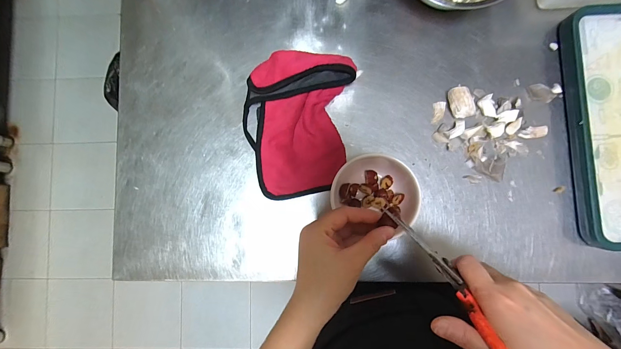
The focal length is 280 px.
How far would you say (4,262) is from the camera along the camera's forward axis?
119.2cm

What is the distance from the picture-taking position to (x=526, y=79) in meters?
0.422

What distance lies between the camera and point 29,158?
120.3cm

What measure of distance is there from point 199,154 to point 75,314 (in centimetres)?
130.4

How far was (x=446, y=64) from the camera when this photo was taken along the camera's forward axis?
42.7cm

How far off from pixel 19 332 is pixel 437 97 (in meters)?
1.841

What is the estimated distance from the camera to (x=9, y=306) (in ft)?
3.973

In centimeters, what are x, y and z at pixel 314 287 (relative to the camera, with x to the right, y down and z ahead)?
(0.4, 10.2, 25.3)

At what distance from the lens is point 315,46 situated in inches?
17.04

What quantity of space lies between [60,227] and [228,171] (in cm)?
129.1

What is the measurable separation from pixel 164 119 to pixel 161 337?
1169 mm

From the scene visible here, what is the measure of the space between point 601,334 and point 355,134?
54.94 inches

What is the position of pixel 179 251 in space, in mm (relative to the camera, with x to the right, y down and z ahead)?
(-199, 117, 428)

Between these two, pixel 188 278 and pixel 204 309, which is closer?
pixel 188 278

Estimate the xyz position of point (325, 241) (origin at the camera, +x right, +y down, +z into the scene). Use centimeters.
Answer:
(1.4, 6.3, 26.4)

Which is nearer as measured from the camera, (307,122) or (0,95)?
(307,122)

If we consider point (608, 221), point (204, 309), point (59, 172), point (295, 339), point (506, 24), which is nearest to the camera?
point (295, 339)

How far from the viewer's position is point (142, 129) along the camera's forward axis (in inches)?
17.26

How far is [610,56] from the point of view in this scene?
15.80 inches

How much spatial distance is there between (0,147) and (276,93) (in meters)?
1.434

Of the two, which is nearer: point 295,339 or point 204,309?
point 295,339

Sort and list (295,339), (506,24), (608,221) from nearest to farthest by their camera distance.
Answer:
(295,339)
(608,221)
(506,24)

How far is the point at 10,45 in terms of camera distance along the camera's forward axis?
1.174 metres
